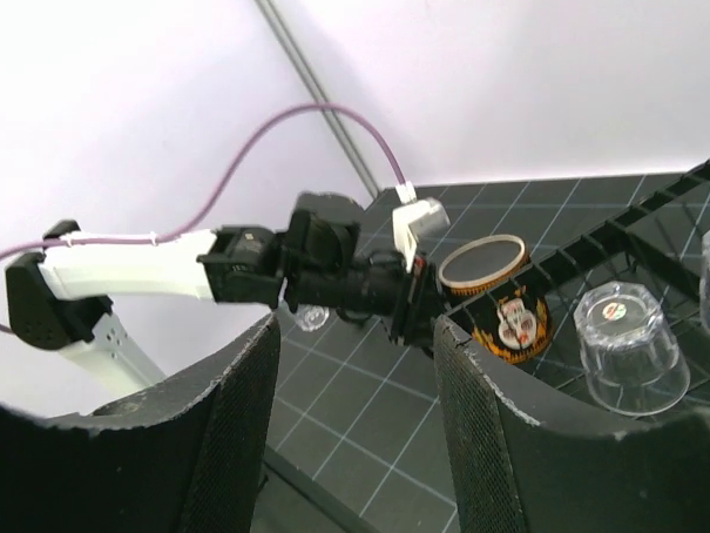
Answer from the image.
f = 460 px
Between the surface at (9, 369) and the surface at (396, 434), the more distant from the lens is the surface at (9, 369).
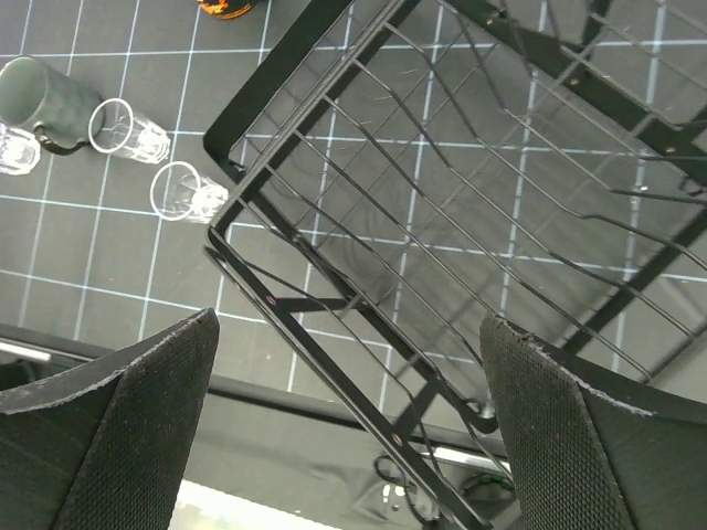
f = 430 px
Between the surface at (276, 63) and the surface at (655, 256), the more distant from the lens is the surface at (276, 63).
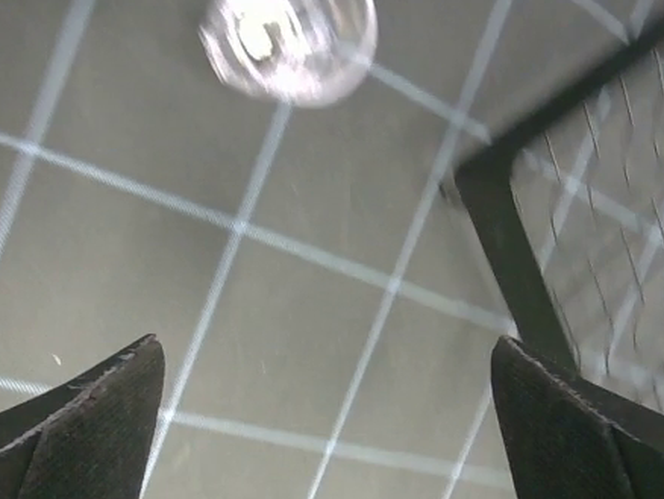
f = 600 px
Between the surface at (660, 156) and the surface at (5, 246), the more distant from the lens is the surface at (660, 156).
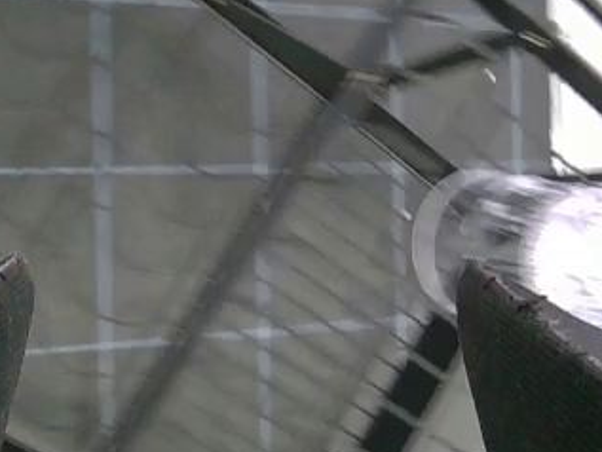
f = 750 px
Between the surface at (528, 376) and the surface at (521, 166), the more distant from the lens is the surface at (521, 166).
